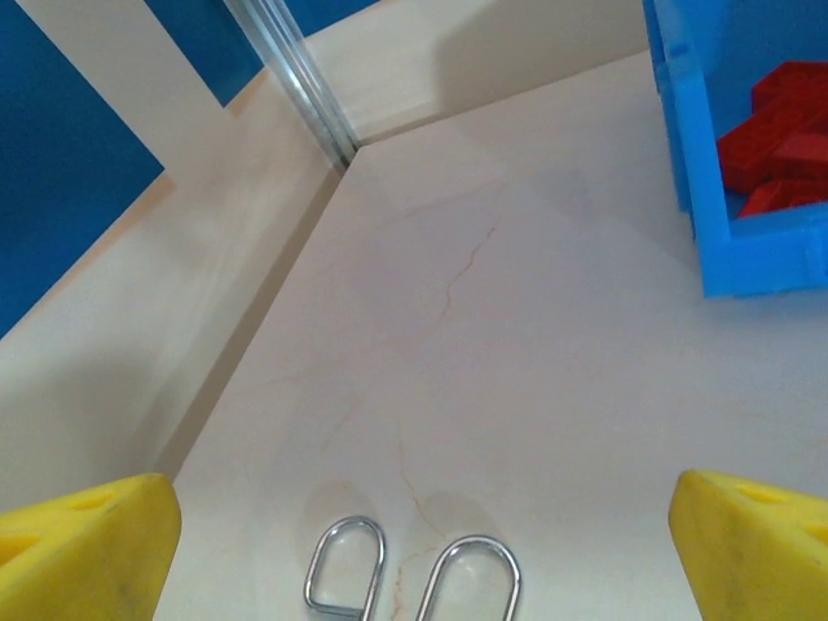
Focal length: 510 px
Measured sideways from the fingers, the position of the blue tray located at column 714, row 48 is 205 millimeters right.
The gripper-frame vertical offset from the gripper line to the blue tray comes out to 84 millimeters up.
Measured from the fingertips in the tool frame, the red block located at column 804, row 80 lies 230 millimeters right, 65 millimeters up and 265 millimeters forward.
